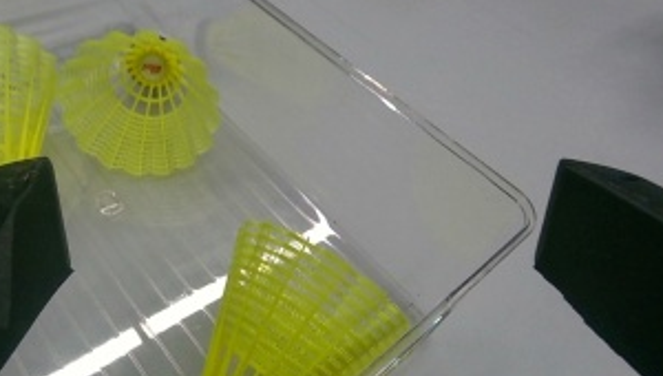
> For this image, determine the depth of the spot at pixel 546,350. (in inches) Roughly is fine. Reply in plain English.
The range from the camera to the spot at pixel 546,350 is 8 in.
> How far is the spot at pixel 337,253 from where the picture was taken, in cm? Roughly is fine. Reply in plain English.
The spot at pixel 337,253 appears at a camera distance of 21 cm.
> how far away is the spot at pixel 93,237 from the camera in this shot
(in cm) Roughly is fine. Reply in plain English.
The camera is separated from the spot at pixel 93,237 by 19 cm.
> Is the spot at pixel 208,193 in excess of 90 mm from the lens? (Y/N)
Y
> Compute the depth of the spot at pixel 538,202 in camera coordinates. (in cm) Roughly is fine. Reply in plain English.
Along the camera's viewing axis, the spot at pixel 538,202 is 26 cm out.
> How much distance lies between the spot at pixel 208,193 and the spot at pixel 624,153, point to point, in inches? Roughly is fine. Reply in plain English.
The vector from the spot at pixel 208,193 to the spot at pixel 624,153 has a length of 10 in.
